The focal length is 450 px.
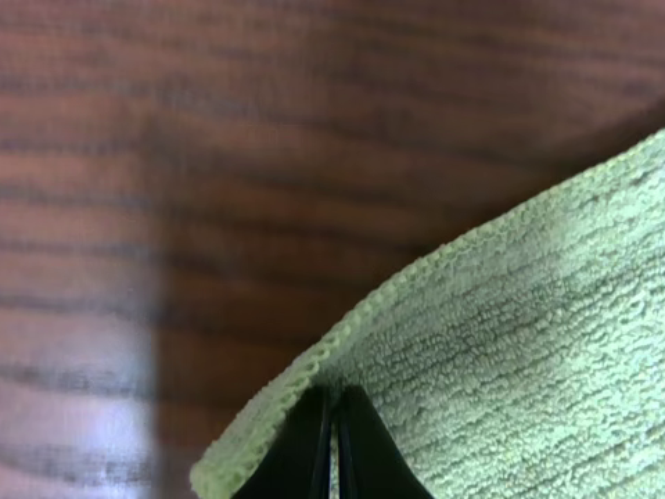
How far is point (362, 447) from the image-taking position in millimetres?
66

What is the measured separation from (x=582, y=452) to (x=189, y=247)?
0.10m

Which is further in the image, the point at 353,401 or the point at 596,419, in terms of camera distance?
the point at 596,419

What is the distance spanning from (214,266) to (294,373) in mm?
28

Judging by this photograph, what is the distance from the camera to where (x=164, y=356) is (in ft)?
0.30

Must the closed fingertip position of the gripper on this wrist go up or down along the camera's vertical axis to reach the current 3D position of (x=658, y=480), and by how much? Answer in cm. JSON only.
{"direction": "down", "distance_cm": 2.3}

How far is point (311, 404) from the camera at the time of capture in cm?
8.2

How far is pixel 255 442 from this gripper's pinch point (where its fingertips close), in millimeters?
16

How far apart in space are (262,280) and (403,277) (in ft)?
0.10

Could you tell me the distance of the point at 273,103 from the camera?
91mm

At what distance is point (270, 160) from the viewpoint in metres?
0.09

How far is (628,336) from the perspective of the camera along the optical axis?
10.7 centimetres

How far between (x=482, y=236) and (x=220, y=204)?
0.06 meters

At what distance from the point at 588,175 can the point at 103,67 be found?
4.08 inches

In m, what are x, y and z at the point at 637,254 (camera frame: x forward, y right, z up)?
(0.105, 0.071, -0.001)

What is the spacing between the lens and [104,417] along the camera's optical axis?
0.09 meters

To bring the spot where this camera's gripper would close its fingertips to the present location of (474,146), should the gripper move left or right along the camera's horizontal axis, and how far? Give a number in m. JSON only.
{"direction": "right", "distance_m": 0.032}

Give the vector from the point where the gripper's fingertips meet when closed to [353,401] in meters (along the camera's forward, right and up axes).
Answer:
(-0.012, 0.005, 0.006)

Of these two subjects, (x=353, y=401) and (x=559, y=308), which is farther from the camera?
(x=559, y=308)

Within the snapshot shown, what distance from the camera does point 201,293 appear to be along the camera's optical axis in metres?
0.09

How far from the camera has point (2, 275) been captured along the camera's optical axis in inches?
3.45

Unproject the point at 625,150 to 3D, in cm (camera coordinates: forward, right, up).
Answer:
(10.2, 6.7, 2.3)

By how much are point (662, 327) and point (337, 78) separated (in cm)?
9.7

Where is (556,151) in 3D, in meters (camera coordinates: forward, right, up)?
(0.100, 0.050, 0.022)
